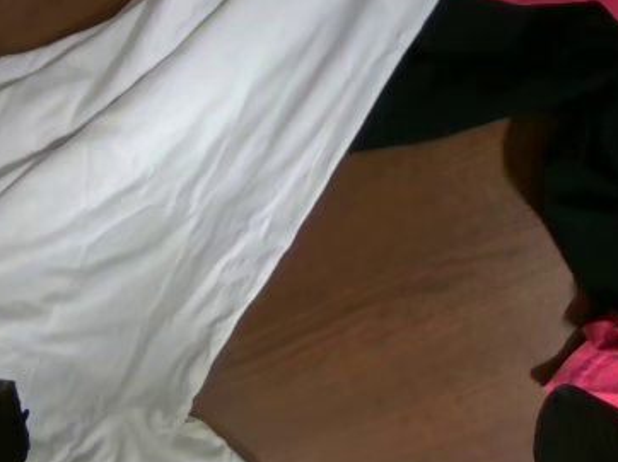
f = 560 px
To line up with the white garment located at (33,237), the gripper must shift left.
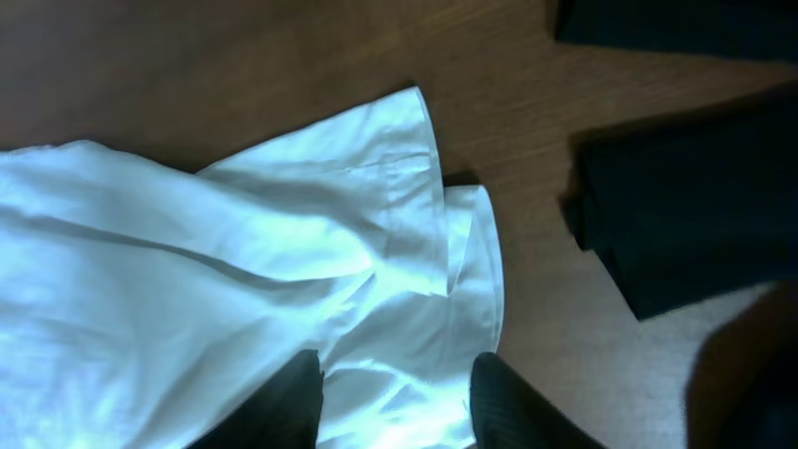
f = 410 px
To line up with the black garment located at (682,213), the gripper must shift right.
